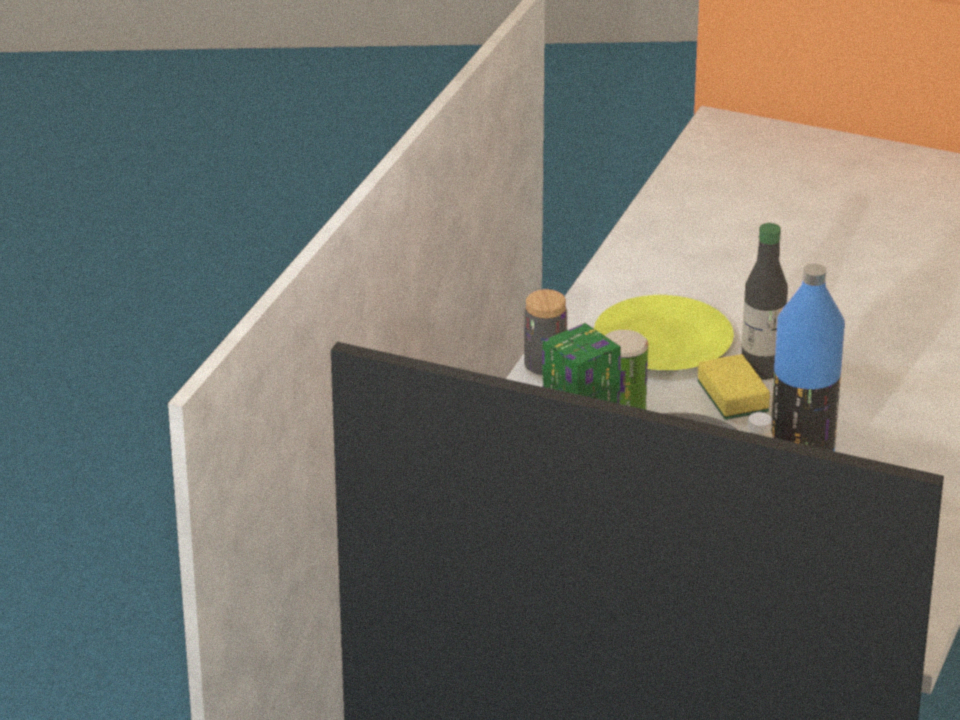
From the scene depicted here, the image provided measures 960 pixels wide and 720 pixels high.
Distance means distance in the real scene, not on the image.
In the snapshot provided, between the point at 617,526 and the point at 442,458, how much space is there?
228mm

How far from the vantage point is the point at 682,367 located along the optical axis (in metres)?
4.098

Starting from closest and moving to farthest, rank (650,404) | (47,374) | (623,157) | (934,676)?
(934,676) → (650,404) → (47,374) → (623,157)

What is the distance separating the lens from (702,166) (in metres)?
4.610

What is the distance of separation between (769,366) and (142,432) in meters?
1.825

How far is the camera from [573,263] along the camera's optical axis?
239.65 inches

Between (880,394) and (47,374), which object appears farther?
(47,374)

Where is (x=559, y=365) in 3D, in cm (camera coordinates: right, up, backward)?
(10.3, -0.7, -375.0)

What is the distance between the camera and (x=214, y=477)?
12.881 ft

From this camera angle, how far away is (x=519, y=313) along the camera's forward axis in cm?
503.2

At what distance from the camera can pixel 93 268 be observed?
6075 mm

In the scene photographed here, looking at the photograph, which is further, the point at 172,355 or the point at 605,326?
the point at 172,355

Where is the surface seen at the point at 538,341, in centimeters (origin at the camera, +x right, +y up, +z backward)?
(8.2, 2.6, -407.2)

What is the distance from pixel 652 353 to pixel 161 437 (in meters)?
1.655

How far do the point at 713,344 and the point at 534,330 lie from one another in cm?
27.4

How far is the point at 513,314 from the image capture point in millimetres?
5002

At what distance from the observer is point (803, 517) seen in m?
3.337

